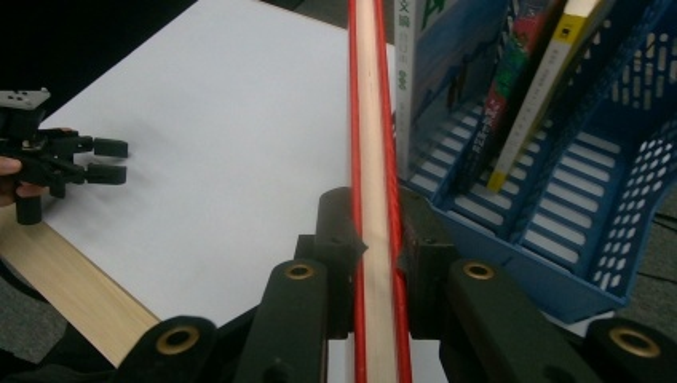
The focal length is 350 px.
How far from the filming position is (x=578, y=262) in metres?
0.36

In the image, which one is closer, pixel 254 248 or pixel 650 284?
pixel 254 248

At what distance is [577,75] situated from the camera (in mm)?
401

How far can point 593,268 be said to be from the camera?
1.138 ft

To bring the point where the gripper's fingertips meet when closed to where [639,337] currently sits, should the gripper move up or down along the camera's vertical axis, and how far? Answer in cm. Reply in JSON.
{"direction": "down", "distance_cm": 1.7}

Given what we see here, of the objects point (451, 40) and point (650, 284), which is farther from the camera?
point (650, 284)

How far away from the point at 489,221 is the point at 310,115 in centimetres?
27.5

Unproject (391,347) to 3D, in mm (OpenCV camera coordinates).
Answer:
(12, 34, 77)

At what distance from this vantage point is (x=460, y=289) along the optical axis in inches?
2.56

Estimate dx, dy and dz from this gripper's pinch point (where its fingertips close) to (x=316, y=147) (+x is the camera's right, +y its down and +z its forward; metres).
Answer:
(-0.037, -0.066, 0.358)

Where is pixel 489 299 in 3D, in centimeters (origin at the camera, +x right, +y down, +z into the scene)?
(2.7, 1.9, 6.1)

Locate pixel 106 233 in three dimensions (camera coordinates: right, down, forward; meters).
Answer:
(-0.294, 0.054, 0.438)

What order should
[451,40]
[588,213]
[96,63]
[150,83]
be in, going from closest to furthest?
[451,40] < [588,213] < [150,83] < [96,63]

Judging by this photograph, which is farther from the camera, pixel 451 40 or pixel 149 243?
pixel 149 243

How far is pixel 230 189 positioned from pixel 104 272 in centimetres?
17.6

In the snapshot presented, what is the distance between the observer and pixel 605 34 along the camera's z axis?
0.35m

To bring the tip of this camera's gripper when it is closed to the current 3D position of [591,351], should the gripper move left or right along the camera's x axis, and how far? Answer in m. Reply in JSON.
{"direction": "right", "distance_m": 0.032}

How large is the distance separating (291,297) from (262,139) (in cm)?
44.3

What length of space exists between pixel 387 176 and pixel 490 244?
0.809 ft

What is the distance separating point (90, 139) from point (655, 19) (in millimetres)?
606

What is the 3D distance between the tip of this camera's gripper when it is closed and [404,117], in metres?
0.25

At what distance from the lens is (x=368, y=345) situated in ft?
0.25

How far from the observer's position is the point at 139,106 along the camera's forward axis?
1.775 ft

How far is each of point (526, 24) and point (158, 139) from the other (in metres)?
0.48

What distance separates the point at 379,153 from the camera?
0.335 feet

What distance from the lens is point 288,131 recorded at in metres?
0.49

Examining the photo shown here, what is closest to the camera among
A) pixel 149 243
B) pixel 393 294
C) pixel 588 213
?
pixel 393 294
